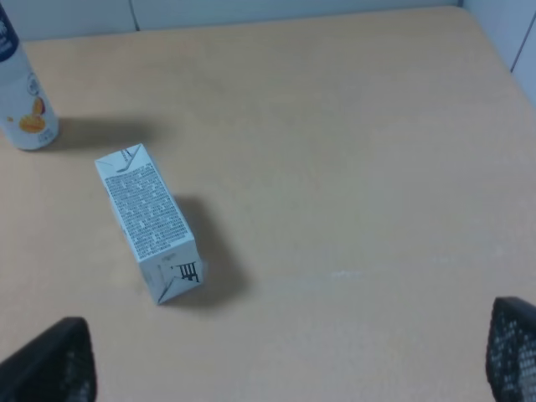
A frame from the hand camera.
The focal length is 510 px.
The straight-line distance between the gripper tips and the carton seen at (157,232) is 25.2 cm.
